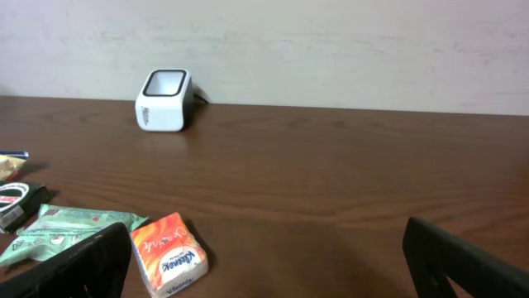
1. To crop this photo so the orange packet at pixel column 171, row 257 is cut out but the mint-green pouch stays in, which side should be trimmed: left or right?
Right.
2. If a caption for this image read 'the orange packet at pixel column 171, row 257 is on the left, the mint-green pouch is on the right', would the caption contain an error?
Yes.
